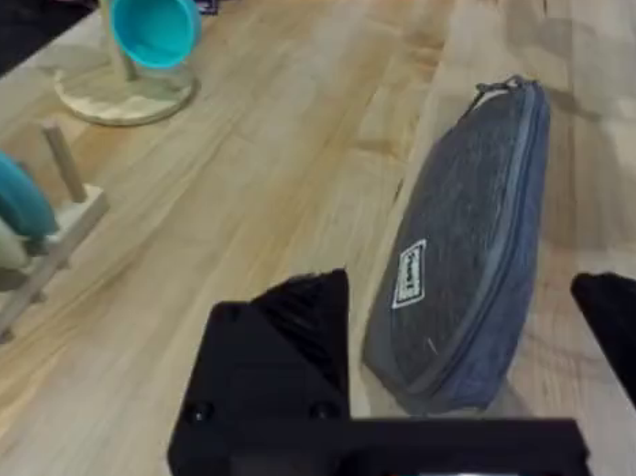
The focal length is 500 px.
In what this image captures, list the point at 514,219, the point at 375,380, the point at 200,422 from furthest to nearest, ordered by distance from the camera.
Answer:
the point at 375,380
the point at 514,219
the point at 200,422

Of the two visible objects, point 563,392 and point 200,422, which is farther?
point 563,392

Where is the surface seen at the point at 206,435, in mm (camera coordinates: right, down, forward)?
(-22, 40, 101)

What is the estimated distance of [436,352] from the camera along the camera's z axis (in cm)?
22.9

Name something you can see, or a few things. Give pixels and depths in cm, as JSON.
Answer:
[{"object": "rack", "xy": [8, 308], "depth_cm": 26.5}, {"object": "bag", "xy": [465, 268], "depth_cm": 22.9}]

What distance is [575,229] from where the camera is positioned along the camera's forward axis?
358mm

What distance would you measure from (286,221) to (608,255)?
23.2 centimetres

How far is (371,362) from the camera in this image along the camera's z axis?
27.0 centimetres

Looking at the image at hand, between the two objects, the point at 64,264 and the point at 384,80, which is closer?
the point at 64,264

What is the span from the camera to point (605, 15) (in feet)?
1.970

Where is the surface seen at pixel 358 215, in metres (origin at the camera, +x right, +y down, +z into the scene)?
(0.029, -0.016, 0.345)

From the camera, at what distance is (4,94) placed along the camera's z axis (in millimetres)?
386

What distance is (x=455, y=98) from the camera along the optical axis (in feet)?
1.470

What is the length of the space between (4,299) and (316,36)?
1.179 ft

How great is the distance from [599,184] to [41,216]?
0.395m

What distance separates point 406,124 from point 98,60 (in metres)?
0.255

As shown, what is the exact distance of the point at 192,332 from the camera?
0.908 feet

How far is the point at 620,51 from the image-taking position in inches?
21.54
